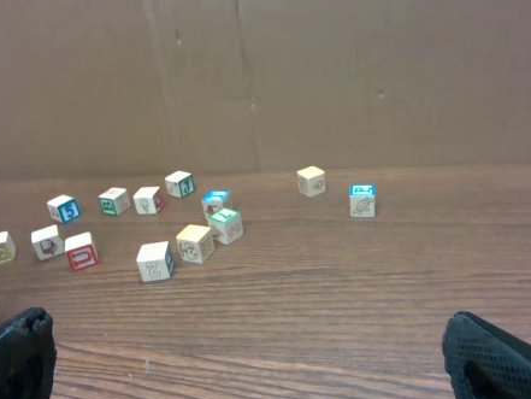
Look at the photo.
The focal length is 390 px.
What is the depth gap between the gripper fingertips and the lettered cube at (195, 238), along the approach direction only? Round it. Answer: I'd say 30 cm.
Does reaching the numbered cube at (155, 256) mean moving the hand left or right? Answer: Easy: left.
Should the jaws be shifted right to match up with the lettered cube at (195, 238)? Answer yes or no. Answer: No
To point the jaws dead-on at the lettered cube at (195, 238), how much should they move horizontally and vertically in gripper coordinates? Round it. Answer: Move 7 cm left and 16 cm down.
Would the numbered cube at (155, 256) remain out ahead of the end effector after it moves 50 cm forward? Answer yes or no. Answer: No
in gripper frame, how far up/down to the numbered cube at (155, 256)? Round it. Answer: Shift 17 cm down.
